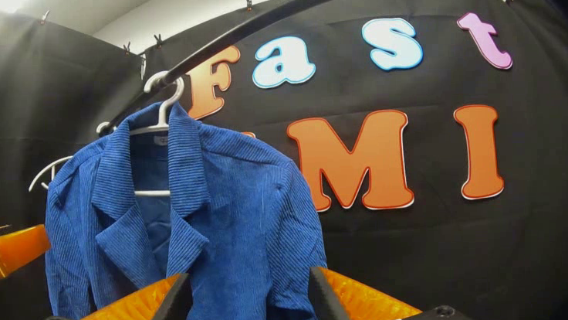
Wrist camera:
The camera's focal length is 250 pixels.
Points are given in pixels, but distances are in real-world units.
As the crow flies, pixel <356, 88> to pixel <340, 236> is 52.0 cm.
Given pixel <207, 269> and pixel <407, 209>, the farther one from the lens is pixel <407, 209>.
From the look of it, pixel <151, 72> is 112.5 cm from the camera.
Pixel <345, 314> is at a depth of 9.2 cm.
